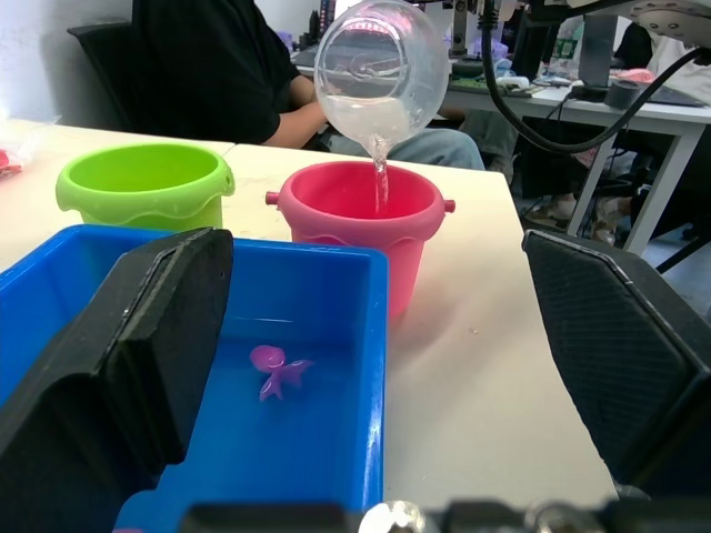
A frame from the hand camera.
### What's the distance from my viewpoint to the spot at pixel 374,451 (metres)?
0.160

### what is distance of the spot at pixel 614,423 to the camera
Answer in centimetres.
6.8

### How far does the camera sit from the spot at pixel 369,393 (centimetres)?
18.2

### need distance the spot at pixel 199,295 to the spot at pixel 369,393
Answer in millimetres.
121

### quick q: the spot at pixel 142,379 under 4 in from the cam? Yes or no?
yes

